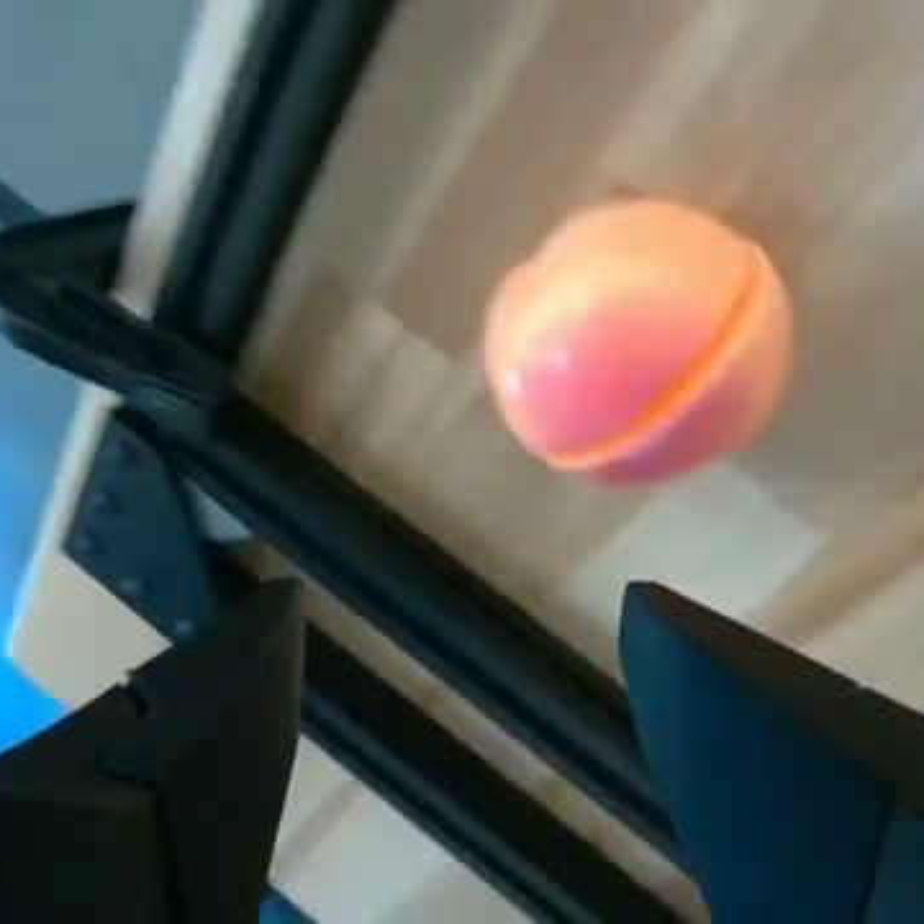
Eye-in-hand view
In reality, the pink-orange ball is 0.060 m wide.
